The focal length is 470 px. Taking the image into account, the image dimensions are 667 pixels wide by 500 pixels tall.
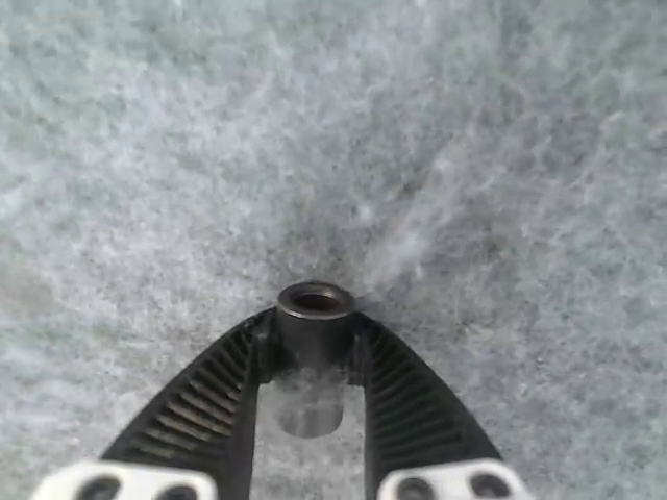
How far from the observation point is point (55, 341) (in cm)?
12.4

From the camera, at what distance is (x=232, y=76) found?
10.0cm

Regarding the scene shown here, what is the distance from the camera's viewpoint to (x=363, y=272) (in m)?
0.116

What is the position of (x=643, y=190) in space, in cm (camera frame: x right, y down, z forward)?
(6.8, -1.4, 10.6)

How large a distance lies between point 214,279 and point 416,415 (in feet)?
0.194

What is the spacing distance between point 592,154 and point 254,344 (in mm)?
86

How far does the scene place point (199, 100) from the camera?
102mm

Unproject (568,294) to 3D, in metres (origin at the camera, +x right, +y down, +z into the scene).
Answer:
(0.055, 0.011, 0.116)

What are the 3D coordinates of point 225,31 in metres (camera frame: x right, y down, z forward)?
(-0.024, -0.045, 0.097)

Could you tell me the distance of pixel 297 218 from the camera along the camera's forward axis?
111mm

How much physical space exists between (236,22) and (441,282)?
0.243 ft

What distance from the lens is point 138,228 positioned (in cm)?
11.3

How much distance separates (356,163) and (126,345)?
0.077 m

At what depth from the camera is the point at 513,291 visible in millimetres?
116

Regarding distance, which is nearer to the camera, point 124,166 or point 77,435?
point 124,166

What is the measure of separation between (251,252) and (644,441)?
12.3 centimetres

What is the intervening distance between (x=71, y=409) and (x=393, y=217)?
0.105 metres

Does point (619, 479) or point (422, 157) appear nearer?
point (422, 157)

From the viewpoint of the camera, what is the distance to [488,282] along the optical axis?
0.115 m

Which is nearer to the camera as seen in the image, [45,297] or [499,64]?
[499,64]

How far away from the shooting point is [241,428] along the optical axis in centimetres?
8.8
